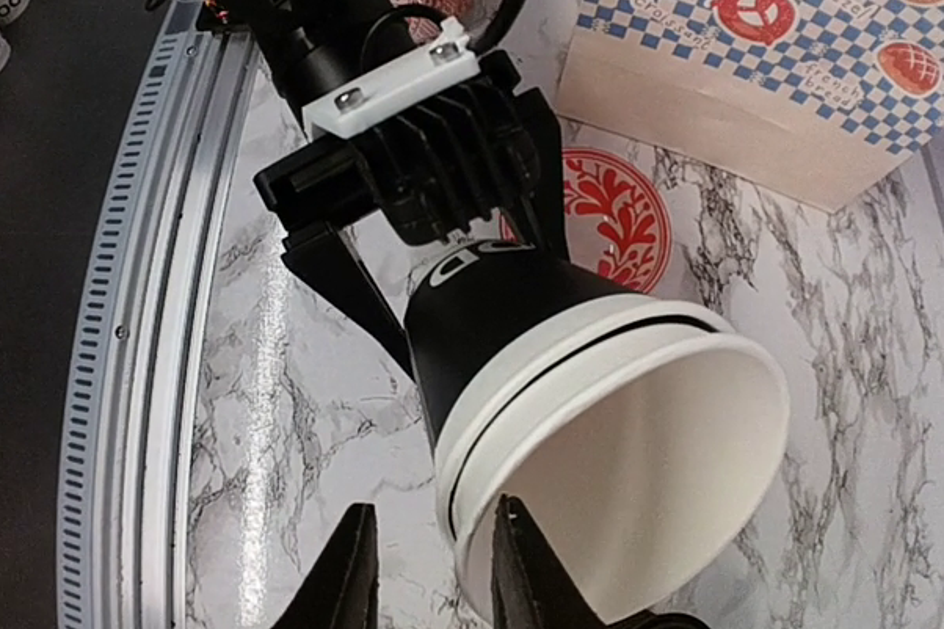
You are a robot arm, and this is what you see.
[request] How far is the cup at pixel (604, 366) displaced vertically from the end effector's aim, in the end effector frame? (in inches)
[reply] up by 1.2 in
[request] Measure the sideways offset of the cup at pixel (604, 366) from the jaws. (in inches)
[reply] right by 1.2 in
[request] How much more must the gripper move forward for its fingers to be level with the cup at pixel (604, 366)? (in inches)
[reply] around 0.5 in
